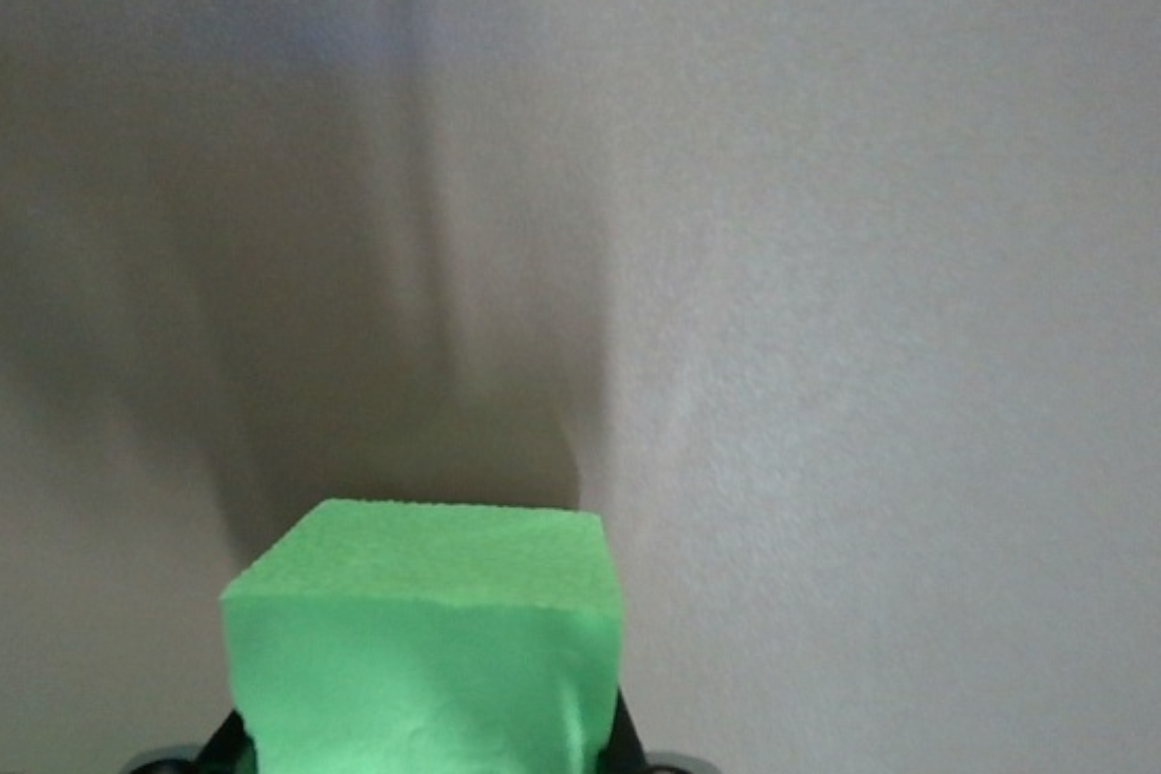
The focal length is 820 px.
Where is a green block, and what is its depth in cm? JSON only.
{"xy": [426, 652], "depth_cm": 12.1}
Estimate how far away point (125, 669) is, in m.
0.204
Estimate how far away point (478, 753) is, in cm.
12.5
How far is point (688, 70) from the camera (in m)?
0.156
